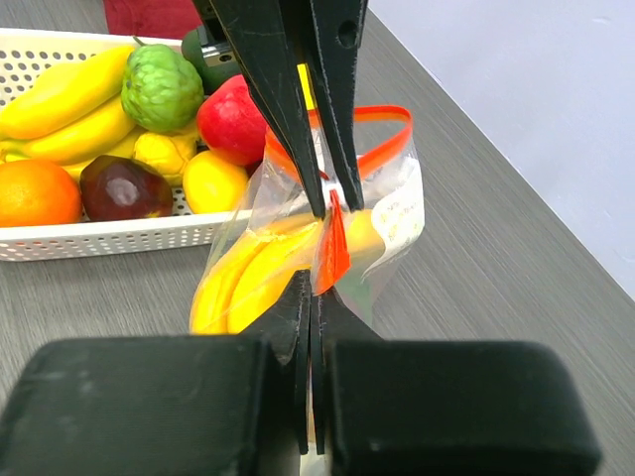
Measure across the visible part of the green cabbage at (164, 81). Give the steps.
True size ≈ 7.7 cm
Edge pixels: (142, 126), (179, 52)
Size in the image = √((179 − 142)² + (126 − 52)²) = 83 px
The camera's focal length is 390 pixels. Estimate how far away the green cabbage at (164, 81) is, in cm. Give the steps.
Depth = focal length × true size / size in the image = 390 × 7.7 / 83 = 36.2 cm
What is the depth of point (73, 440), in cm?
3.0
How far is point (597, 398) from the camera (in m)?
0.449
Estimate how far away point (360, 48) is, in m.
0.680
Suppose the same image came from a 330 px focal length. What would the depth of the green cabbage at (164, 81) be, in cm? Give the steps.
Depth = focal length × true size / size in the image = 330 × 7.7 / 83 = 30.6 cm
